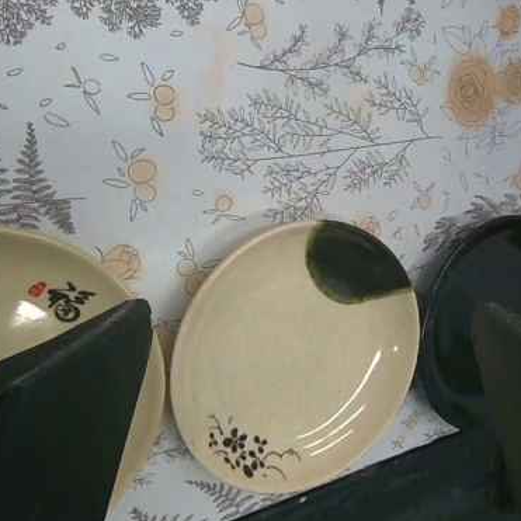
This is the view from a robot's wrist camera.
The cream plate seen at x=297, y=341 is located 161 millimeters from the end effector's fingertips.
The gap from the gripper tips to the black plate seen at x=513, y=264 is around 271 millimeters.
